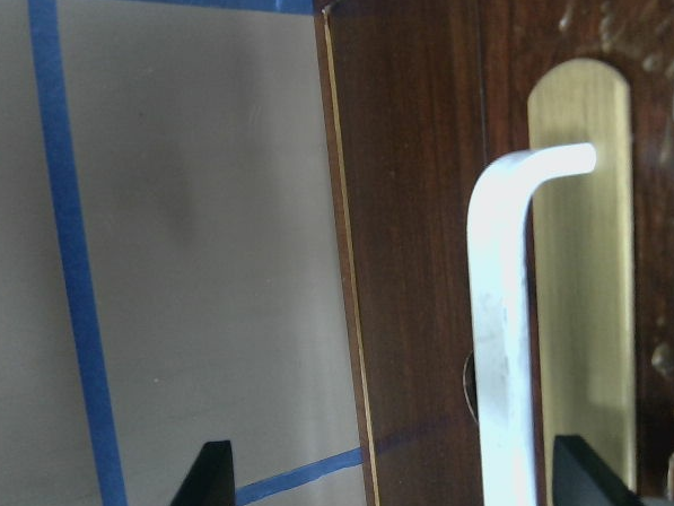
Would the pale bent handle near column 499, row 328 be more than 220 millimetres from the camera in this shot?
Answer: nope
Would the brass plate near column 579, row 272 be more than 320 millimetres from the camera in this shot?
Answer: nope
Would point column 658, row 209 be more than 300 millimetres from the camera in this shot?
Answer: nope
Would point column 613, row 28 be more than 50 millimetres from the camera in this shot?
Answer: yep
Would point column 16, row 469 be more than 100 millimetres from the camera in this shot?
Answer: yep
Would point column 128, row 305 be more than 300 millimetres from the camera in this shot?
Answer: nope
